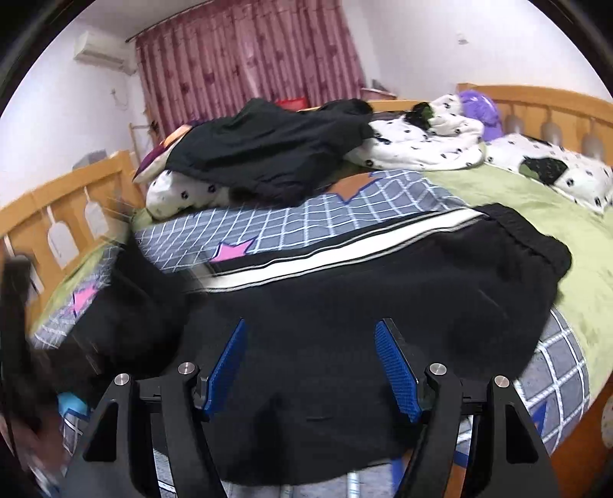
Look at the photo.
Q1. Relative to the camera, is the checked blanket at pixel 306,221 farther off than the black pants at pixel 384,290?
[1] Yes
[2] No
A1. 1

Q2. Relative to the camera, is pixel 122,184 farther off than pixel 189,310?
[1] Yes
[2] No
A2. 1

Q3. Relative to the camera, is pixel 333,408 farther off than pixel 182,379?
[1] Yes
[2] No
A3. 1

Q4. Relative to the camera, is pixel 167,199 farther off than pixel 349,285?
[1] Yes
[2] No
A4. 1

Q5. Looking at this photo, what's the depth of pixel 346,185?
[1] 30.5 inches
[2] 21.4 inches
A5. 2

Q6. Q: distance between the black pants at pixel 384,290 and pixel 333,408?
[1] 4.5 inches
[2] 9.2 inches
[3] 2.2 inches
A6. 1

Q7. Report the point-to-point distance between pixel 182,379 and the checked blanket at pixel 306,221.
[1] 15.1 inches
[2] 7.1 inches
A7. 1

